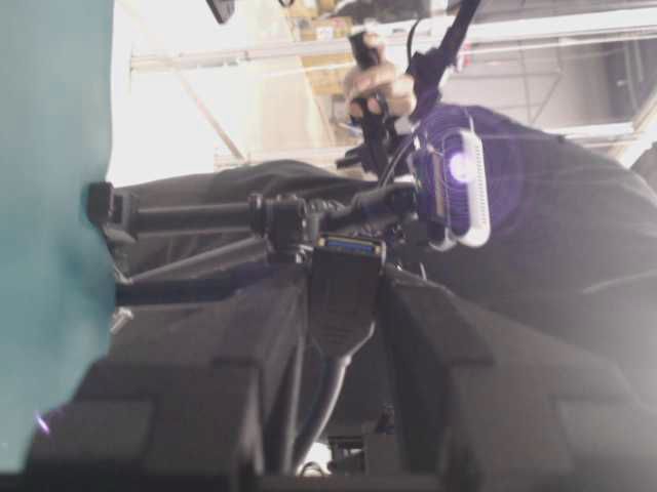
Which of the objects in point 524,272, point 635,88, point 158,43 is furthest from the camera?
point 635,88

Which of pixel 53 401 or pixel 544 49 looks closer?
pixel 53 401

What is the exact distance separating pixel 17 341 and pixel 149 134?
241.7cm

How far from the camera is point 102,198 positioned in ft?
1.80

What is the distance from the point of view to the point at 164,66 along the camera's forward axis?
270.3cm

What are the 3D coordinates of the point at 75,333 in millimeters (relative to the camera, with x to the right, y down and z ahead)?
(-186, 70, 502)

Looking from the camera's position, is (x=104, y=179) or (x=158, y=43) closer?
(x=104, y=179)

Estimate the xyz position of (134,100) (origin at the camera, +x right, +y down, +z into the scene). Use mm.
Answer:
(-722, -565, 2595)

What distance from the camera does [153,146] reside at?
2787mm

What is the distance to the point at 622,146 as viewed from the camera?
3.87m

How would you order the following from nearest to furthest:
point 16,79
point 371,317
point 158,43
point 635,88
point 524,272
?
point 371,317 < point 16,79 < point 524,272 < point 158,43 < point 635,88

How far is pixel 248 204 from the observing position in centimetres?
59.3

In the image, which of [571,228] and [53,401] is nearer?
[53,401]

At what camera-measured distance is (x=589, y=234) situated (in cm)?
80.4

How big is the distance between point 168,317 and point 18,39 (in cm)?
34.5

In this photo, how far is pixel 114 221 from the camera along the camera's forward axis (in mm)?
557

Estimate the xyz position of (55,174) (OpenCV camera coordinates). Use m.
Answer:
(-0.195, -0.051, 0.488)

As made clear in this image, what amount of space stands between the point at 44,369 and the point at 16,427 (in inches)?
1.92

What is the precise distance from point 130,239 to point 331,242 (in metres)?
0.46

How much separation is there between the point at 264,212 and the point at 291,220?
0.03 m

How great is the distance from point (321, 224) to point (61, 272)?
0.24m

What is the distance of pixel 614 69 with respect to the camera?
487.3 centimetres

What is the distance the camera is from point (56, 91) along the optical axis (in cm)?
49.6
